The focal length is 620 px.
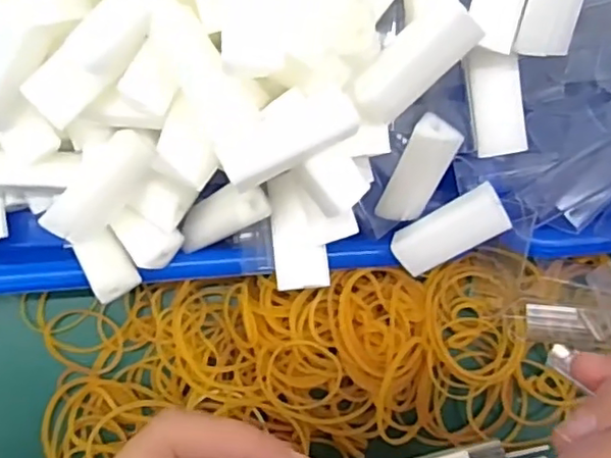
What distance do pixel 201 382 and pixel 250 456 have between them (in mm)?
88

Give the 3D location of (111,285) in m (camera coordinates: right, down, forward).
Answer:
(-0.075, 0.022, 0.241)

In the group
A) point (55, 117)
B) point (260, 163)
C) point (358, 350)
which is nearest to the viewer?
point (260, 163)

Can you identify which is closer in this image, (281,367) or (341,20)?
(341,20)

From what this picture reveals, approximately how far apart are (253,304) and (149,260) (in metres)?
0.049

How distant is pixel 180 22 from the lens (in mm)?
210

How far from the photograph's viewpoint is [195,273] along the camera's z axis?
25.3 cm

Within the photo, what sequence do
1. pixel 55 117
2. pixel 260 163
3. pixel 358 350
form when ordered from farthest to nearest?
pixel 358 350 → pixel 55 117 → pixel 260 163

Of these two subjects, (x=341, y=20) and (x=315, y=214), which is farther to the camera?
(x=315, y=214)

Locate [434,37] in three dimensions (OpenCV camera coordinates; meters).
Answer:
(0.042, -0.062, 0.200)

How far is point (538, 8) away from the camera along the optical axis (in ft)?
0.692

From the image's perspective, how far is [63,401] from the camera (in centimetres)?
27.3

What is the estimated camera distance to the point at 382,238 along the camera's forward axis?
26.5 centimetres

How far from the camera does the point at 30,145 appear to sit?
0.244 m

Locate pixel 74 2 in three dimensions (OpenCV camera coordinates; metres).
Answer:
(-0.081, -0.079, 0.217)

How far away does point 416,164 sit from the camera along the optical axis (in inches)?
9.40

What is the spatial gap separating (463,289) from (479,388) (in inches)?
1.79

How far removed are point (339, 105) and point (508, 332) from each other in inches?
5.81

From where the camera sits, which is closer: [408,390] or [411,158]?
[411,158]

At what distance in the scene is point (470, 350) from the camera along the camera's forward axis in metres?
0.291

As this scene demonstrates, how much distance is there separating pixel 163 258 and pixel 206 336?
0.050m

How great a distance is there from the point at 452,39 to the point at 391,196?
0.071 meters

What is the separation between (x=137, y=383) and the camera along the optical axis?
27.7 centimetres
